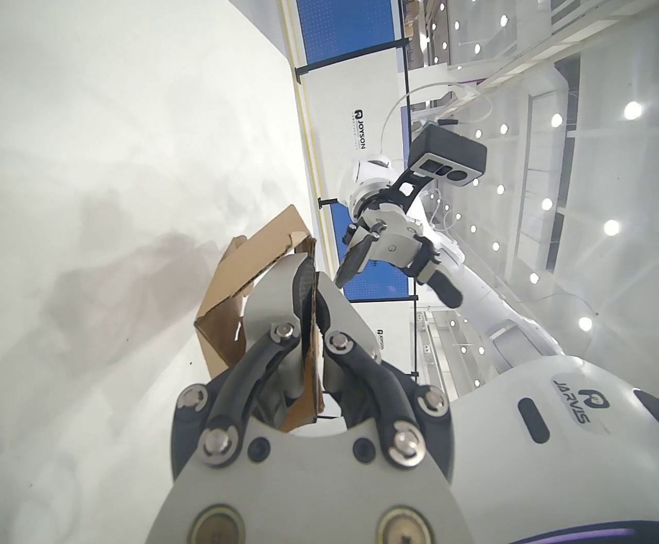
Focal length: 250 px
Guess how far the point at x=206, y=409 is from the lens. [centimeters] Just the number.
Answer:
6.9
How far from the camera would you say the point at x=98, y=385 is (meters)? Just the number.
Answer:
0.167
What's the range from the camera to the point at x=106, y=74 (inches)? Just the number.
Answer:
6.9
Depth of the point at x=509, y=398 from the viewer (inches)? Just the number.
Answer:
14.3
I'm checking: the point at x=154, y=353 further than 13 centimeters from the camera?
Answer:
yes
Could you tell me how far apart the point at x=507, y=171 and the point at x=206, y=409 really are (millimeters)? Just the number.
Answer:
6350
